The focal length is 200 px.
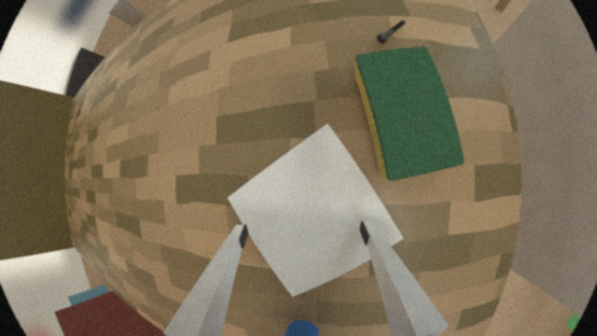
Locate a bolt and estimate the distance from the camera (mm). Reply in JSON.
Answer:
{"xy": [382, 37], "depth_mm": 130}

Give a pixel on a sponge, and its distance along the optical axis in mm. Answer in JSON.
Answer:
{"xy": [408, 113], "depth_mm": 106}

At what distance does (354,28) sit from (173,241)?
0.29m

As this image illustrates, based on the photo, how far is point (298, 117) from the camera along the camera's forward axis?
155 mm

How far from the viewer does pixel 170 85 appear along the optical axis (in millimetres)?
198

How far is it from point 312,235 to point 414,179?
0.09m

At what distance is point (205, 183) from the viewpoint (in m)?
0.18

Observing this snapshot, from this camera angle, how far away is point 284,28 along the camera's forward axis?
0.530ft

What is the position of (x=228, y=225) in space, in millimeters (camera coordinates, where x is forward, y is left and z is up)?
(169, 64, -53)

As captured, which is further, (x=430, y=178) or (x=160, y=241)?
(x=160, y=241)

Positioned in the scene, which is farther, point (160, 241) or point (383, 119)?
point (160, 241)

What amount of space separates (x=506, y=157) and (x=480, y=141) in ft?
0.12

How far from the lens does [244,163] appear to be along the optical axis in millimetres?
166

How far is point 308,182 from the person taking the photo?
14.3 centimetres

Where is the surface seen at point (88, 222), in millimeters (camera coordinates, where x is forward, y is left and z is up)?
(286, 536, -139)

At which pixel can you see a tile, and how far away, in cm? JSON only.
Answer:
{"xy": [312, 213], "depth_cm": 14.2}

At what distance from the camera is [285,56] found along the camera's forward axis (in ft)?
0.52

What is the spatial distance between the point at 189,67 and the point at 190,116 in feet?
0.21

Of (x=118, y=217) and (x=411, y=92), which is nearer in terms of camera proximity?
(x=411, y=92)

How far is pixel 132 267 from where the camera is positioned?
0.22 m
